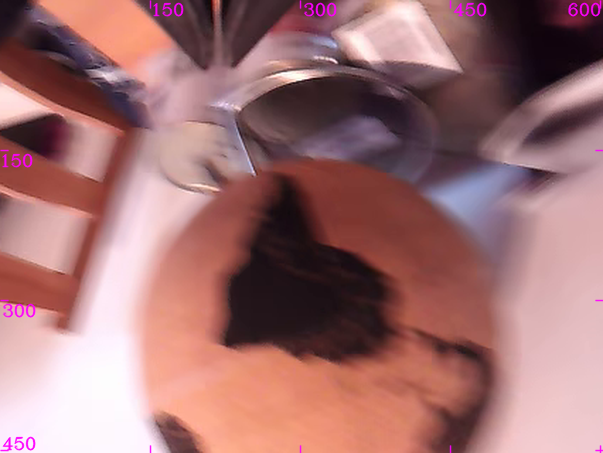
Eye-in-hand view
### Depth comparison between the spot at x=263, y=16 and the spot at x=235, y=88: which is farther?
the spot at x=235, y=88

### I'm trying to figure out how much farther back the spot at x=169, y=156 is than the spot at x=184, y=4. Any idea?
0.575m

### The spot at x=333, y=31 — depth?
0.554m

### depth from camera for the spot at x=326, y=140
0.666m

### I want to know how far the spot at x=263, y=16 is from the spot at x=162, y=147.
0.575m

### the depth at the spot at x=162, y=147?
0.661m

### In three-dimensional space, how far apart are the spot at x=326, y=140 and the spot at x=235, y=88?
0.121m

